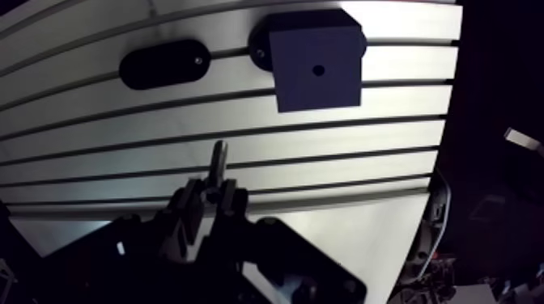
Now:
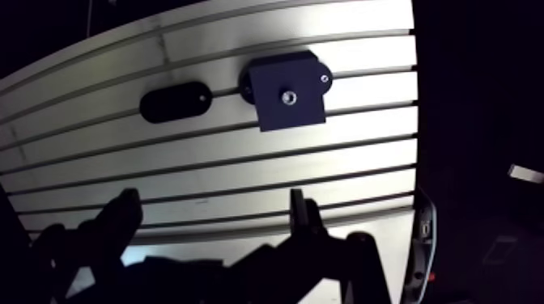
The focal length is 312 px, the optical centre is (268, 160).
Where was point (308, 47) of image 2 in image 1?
[341, 5]
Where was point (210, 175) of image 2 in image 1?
[206, 147]
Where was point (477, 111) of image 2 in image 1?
[480, 71]
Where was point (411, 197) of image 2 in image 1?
[428, 179]
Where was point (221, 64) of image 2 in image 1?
[225, 19]
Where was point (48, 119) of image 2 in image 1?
[14, 86]
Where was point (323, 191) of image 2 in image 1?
[335, 169]
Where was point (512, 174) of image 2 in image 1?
[508, 137]
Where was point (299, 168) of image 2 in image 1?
[309, 144]
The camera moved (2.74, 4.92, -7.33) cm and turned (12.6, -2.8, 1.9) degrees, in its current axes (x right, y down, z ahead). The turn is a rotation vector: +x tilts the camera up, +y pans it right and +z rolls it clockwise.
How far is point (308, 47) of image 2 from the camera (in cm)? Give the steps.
In image 1: (341, 5)
Lens distortion: too large to triangulate
Depth ≈ 37.0 cm
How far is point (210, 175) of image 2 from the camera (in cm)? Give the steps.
In image 1: (206, 147)
Lens distortion: small
Corrected for the turn = (206, 147) rotated by (-12.6, 2.8, -1.9) degrees = (222, 218)
Parallax in y = 218 - 175 = 43 px
Pixels from centre = 218 - 160 = 58 px
Depth = (focal length × move down - pixels from centre × move ahead) / parallax = (312 × 4.92 - 58 × (-7.33)) / 43 = (1535.04 - (-425.14)) / 43 = 1960.18 / 43 = 45.6 cm
